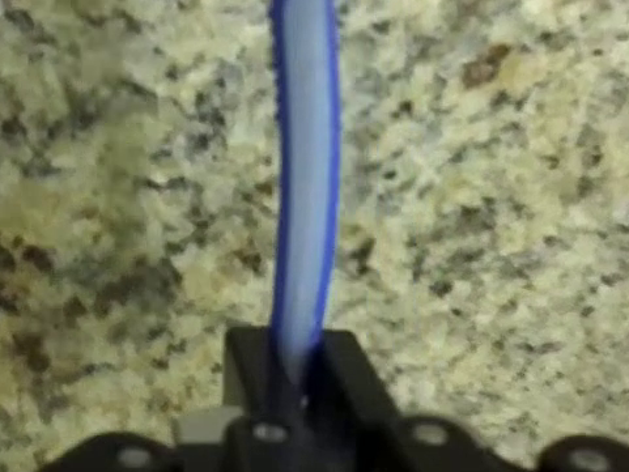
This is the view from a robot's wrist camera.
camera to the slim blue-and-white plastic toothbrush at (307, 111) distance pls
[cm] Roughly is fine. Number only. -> 14
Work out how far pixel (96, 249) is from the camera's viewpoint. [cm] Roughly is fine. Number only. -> 22
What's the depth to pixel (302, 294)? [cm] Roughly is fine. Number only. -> 15
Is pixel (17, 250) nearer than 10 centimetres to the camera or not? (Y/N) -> N.
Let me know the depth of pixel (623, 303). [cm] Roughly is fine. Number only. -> 31
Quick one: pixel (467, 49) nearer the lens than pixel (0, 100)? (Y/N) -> N.
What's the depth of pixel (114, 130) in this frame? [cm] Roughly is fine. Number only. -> 20
